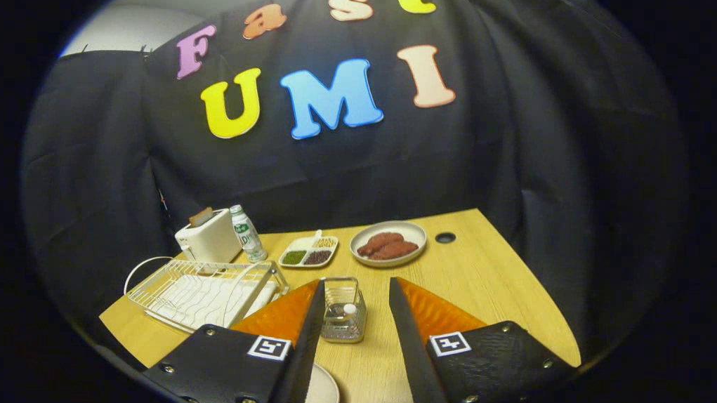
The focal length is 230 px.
Input: closer to camera: the spot at (348, 90) or the table at (499, 281)?
Output: The closer one is the table at (499, 281).
Input: the basket at (343, 309) further than 500 millimeters from cam
Yes or no?
Output: no
Input: I need the actual distance from the table at (499, 281) to the spot at (261, 286), not the on-screen one.
Output: About 468 millimeters, straight-line.
Input: From this vantage point, how far off is the spot at (338, 146)?
Output: Depth: 828 millimeters.
Input: How far does the camera sit from the spot at (241, 169)?
Output: 866 millimeters, roughly.
Input: What is the depth value of the spot at (175, 155)?
Output: 844 millimeters, roughly.
